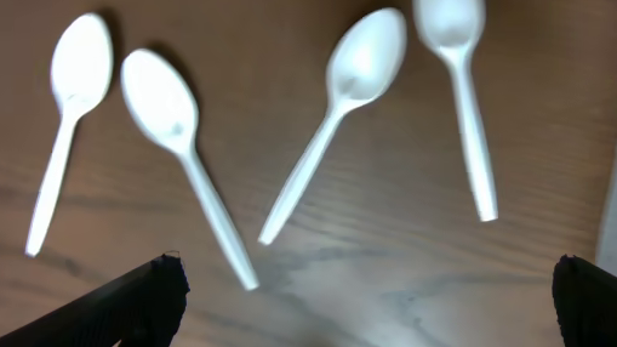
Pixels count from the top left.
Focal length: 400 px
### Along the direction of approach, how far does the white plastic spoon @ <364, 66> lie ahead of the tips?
About 6.4 inches.

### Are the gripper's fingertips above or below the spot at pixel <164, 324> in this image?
Above.

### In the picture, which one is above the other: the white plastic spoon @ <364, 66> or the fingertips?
The white plastic spoon @ <364, 66>.

